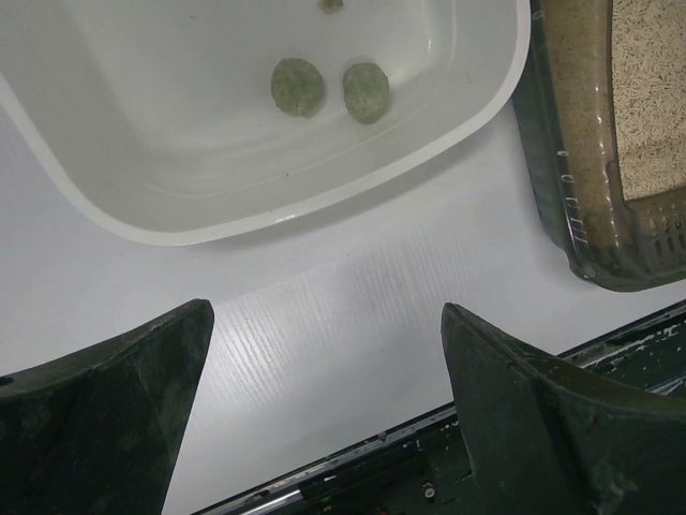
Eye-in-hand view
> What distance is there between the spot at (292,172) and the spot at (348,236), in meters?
0.067 meters
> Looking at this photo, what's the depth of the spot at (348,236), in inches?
12.9 inches from the camera.
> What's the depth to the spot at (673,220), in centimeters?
29.7 centimeters.
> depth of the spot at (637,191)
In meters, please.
The camera is 0.356 meters from the spot at (637,191).
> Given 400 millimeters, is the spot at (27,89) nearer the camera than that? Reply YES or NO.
YES
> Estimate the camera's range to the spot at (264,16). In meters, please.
Somewhere near 0.277 meters.
